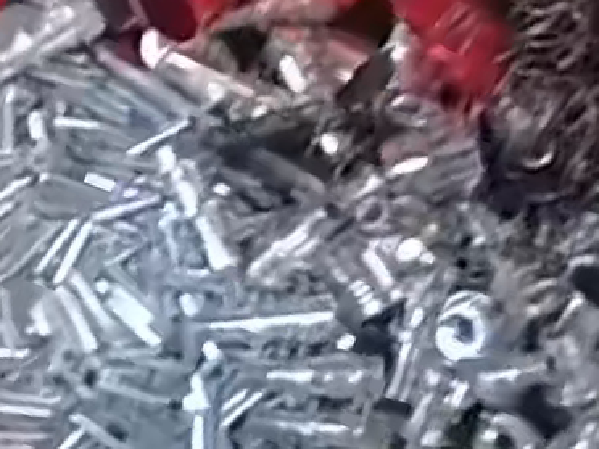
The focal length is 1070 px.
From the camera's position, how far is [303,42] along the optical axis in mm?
425

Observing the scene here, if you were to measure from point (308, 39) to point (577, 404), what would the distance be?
0.555ft

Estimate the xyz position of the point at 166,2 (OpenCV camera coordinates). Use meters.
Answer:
(-0.048, -0.080, 0.390)

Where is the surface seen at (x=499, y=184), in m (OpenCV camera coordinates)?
(0.072, -0.014, 0.406)

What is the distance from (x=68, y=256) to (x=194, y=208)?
0.06 metres

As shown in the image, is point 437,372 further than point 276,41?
No

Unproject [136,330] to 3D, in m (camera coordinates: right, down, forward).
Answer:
(-0.063, 0.041, 0.407)

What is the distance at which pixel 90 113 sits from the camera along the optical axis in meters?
0.43

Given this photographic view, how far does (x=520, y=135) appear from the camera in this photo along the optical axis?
40.1 cm

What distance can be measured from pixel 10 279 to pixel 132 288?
0.05 m

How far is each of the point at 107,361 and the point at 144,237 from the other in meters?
0.05

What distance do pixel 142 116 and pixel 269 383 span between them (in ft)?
0.39

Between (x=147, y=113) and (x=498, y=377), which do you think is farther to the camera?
(x=147, y=113)

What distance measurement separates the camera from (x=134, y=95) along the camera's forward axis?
0.42 meters

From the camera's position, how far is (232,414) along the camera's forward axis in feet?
1.30

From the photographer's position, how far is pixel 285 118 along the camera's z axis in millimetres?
412

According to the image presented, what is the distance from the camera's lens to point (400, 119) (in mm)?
409

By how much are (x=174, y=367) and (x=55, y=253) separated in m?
0.07

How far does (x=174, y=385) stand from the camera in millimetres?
405

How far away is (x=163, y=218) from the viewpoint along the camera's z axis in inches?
16.30

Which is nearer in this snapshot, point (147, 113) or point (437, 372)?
point (437, 372)
